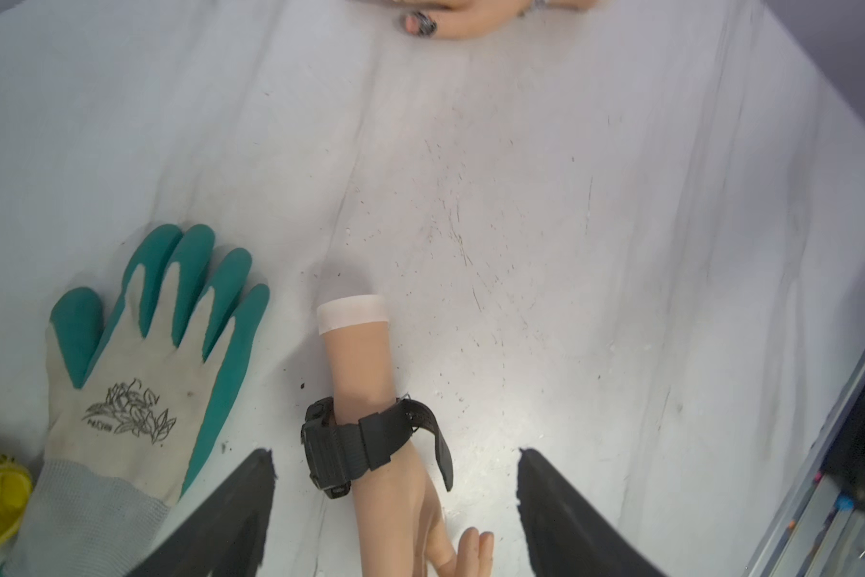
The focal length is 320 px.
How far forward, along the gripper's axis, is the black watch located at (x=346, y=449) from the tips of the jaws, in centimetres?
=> Estimated 5.7 centimetres.
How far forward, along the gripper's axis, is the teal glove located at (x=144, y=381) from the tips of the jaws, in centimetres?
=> Estimated 9.5 centimetres.
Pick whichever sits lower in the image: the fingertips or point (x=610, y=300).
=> The fingertips are lower in the image.
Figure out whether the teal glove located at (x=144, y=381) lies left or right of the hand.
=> Hmm, left.
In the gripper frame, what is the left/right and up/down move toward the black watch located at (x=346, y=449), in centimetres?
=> Go 2.8 centimetres left and 6.7 centimetres down.
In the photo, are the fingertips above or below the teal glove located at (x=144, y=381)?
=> In the photo, the fingertips are below the teal glove located at (x=144, y=381).
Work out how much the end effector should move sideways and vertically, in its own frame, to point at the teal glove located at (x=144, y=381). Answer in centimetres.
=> Go 16.1 centimetres left and 5.6 centimetres down.
